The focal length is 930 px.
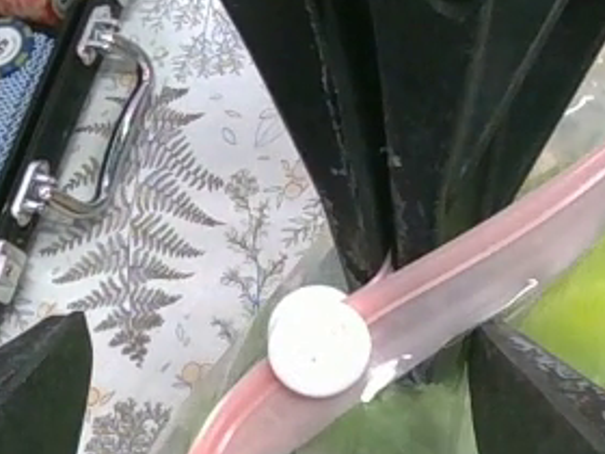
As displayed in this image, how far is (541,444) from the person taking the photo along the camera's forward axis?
0.358ft

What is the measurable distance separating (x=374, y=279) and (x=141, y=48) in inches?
16.37

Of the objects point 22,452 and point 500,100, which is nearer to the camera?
point 22,452

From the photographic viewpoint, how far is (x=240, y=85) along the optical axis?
511mm

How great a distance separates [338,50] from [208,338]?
34.6 cm

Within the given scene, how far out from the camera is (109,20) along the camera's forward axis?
506 millimetres

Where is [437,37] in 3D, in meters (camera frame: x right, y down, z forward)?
(0.017, -0.024, 0.118)

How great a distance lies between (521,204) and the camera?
143 mm

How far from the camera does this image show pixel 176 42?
0.53 metres

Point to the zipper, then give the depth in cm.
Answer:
[599, 184], 14.5 cm

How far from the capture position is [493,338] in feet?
0.45

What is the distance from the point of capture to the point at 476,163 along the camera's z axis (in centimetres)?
14.2

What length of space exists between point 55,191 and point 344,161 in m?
0.37

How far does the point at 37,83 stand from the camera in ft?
1.67

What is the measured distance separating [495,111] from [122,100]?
409mm

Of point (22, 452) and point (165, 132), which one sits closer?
point (22, 452)

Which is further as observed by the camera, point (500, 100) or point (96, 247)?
point (96, 247)

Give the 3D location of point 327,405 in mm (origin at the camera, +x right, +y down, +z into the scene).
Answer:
(4, 28, 144)
